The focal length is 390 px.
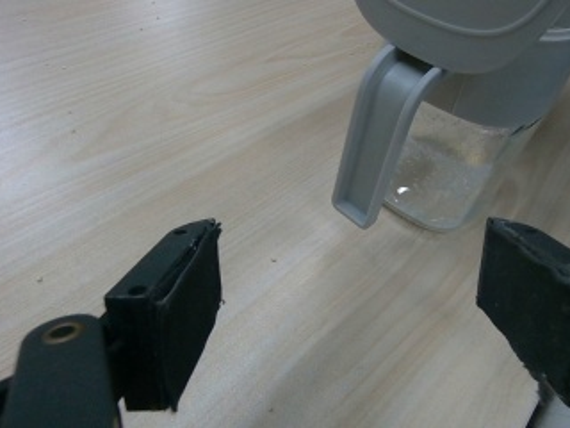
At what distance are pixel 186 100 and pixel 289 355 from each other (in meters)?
0.182

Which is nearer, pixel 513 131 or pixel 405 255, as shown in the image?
pixel 513 131

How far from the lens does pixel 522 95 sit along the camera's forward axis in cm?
13.3

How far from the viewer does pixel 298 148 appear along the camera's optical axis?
0.234 metres

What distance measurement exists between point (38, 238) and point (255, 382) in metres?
0.120

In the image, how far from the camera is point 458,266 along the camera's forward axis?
18.0cm

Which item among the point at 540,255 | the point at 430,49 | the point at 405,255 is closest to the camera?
the point at 540,255

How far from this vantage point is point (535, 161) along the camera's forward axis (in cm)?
23.6

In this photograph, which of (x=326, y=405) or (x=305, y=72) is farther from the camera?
(x=305, y=72)

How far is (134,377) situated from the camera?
7.1cm

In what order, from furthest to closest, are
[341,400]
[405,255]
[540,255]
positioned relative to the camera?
1. [405,255]
2. [341,400]
3. [540,255]

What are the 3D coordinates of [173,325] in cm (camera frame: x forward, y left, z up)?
(7.3, 2.0, -2.0)

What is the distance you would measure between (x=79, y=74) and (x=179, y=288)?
0.258m

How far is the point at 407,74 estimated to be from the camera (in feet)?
0.423

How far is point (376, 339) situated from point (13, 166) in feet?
0.666

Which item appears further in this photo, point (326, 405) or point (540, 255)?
point (326, 405)

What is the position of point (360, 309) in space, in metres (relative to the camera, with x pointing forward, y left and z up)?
(0.165, -0.033, -0.041)

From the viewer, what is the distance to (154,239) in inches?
7.34

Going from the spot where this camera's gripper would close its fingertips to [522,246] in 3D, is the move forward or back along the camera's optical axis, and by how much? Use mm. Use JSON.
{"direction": "back", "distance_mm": 32}

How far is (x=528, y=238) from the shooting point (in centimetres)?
8.1

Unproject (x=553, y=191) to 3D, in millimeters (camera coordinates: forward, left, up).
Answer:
(217, -161, 13)

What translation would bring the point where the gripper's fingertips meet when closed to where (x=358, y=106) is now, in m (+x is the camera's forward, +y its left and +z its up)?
(0.028, -0.007, 0.046)

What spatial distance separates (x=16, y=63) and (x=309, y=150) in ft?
0.700

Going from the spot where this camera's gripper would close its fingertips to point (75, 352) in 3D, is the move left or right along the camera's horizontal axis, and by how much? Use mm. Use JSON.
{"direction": "left", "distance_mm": 53}

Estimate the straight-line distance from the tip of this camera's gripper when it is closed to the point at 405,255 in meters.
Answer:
0.084

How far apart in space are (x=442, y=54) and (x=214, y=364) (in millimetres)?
136

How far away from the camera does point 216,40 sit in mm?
318
